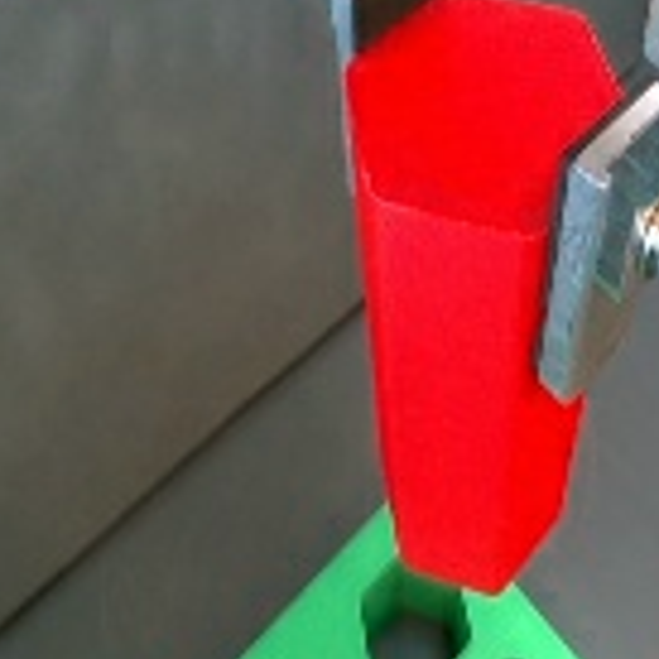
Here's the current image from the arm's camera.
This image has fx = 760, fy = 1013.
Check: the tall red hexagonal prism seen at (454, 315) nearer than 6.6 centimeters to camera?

No.

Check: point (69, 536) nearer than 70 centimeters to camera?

Yes.

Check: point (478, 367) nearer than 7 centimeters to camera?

No.

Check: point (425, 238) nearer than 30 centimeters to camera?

Yes.

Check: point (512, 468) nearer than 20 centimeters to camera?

Yes.

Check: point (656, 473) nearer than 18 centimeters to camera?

No.

